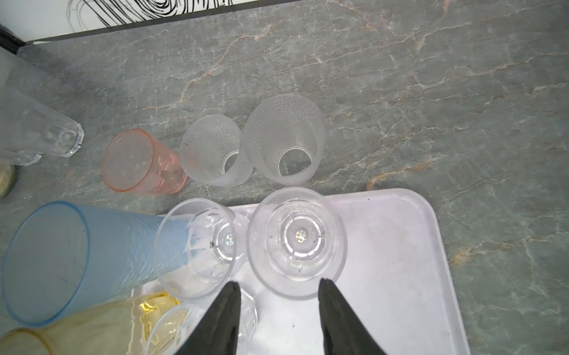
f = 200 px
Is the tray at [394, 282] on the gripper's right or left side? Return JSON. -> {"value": "right"}
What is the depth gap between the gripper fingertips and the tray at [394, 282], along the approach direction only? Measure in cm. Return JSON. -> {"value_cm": 8.3}
